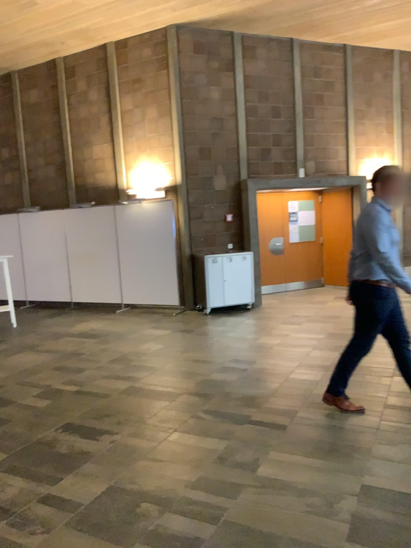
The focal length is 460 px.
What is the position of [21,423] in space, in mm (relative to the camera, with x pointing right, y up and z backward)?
(-1483, -1214, -3670)

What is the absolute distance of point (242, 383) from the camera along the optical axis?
168 inches

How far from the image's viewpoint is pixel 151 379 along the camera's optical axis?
14.8ft

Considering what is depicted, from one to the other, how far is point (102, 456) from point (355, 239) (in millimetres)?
2314

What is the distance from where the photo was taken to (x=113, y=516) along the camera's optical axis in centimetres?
243

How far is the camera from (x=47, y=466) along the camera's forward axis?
2967 millimetres

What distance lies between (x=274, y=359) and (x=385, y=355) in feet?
3.69

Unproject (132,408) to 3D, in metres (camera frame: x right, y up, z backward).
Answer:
(-0.61, -1.13, -3.81)

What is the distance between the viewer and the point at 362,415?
3.43 m

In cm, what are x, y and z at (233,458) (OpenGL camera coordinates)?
(17, -119, -293)

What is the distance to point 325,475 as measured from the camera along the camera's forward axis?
2682 millimetres

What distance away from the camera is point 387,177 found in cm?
322

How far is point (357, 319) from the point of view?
3.39 m

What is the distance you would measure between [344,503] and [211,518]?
2.32 ft

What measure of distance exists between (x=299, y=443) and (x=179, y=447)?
809 mm

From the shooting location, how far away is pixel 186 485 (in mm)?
2650
